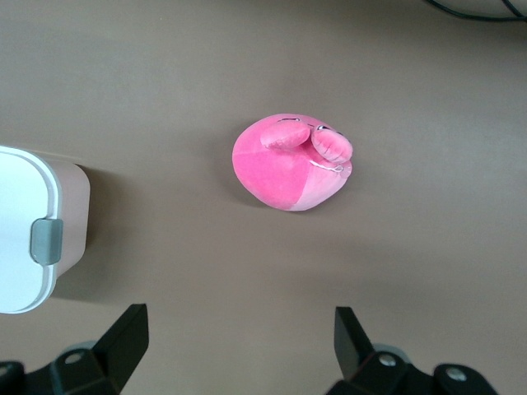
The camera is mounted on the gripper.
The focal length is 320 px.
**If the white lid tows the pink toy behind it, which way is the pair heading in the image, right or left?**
left

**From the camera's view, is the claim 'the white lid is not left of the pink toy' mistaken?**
yes

